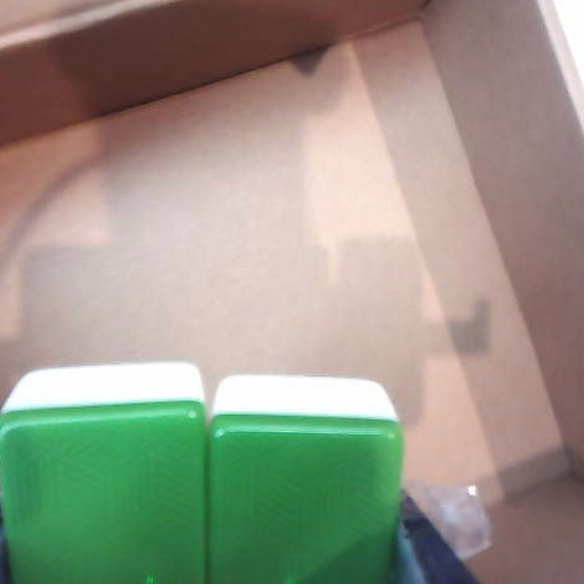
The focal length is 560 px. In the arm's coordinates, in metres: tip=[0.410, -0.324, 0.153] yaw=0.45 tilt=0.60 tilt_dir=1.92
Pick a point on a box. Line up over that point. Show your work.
Box: at (105, 177)
Going straight down, the gripper lands at: (205, 513)
Offset right in the image: about -0.040 m
Offset up in the image: about 0.086 m
Image right, in the arm's axes = (cos(yaw), sin(yaw)) = (cos(0.45), sin(0.45)) = (0.900, 0.435)
Image up, in the arm's axes = (-sin(yaw), cos(yaw)) = (-0.435, 0.900)
Move = offset right * image right + offset up * image up = -0.040 * (0.900, 0.435) + 0.086 * (-0.435, 0.900) = (-0.073, 0.060) m
Target = tip + move = (0.410, -0.324) + (-0.073, 0.060) = (0.337, -0.264) m
Length of the move = sqrt((-0.073)^2 + 0.060^2) = 0.094 m
Lined up before moving (within 0.02 m)? 0.094 >= 0.02, so no
